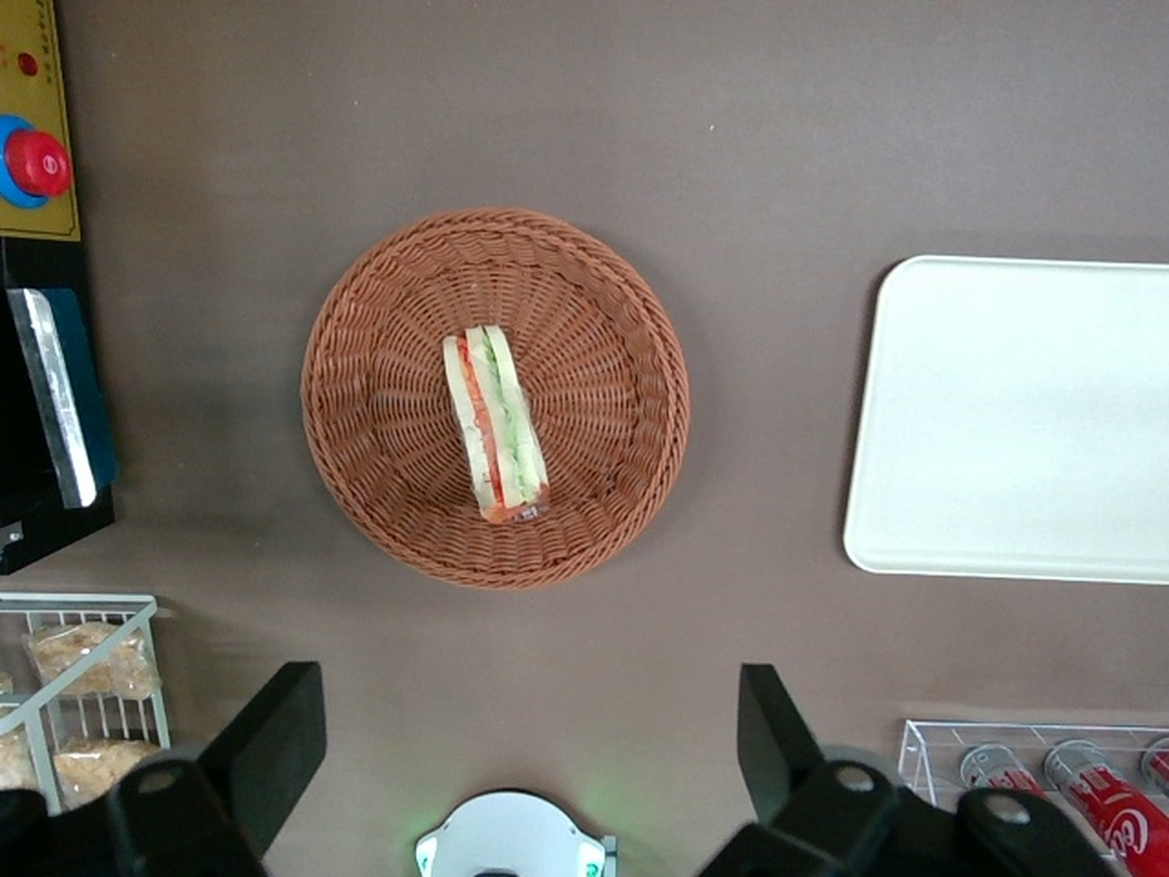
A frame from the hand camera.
Of the two objects the sandwich and the basket at column 590, row 333, which is shorter lengthwise in real life?
The sandwich
the move from the sandwich at column 508, row 475 to the basket at column 590, row 333 in camera left/right, up/down, forward/back?
Right 5.7 cm; up 10.9 cm; forward 7.0 cm
